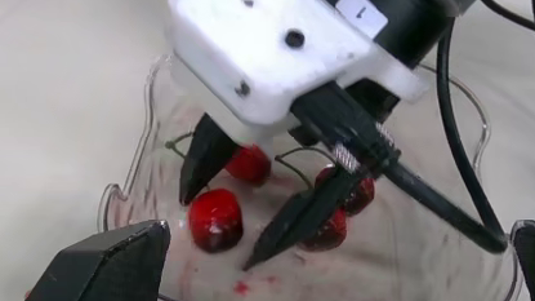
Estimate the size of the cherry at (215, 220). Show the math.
Actual span ≈ 2.9 cm
Edges: (208, 192), (223, 250)
Span in the image = √((223 − 208)² + (250 − 192)²) = 60 px
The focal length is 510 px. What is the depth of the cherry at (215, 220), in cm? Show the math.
Depth = focal length × actual span / span in the image = 510 × 2.9 / 60 = 24.6 cm
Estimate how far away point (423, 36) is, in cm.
18.5
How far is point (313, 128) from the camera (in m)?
0.145
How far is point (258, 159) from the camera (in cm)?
27.9
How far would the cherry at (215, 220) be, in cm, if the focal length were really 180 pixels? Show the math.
Depth = focal length × actual span / span in the image = 180 × 2.9 / 60 = 8.7 cm
